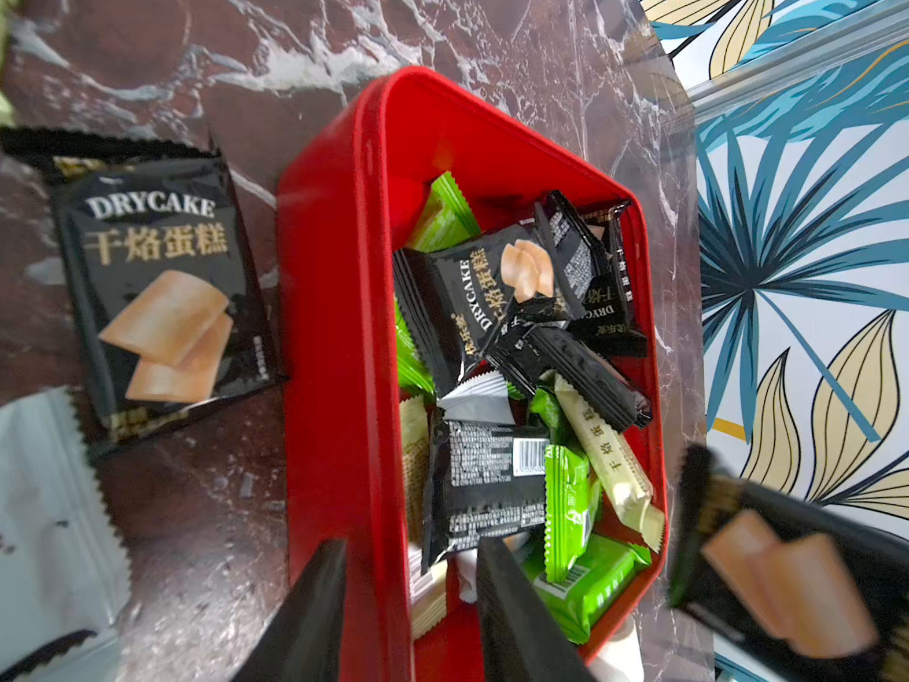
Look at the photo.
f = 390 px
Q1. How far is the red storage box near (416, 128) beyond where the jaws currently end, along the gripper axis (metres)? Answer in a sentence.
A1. For the fingertips to be even with the red storage box near (416, 128), the arm must advance 0.084 metres.

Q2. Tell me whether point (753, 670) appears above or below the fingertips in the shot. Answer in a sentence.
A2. Point (753, 670) appears below the fingertips in the shot.

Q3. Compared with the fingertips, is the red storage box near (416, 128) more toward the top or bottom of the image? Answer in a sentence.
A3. The red storage box near (416, 128) is nearer the top of the image than the fingertips.

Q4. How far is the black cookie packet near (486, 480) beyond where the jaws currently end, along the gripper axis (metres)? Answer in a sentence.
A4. For the fingertips to be even with the black cookie packet near (486, 480), the arm must advance 0.051 metres.

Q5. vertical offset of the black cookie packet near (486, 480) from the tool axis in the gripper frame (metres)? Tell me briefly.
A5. The gripper should go 0.030 metres down.

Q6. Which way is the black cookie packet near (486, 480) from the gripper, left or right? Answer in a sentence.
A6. The side of the gripper that the black cookie packet near (486, 480) is on is the right.

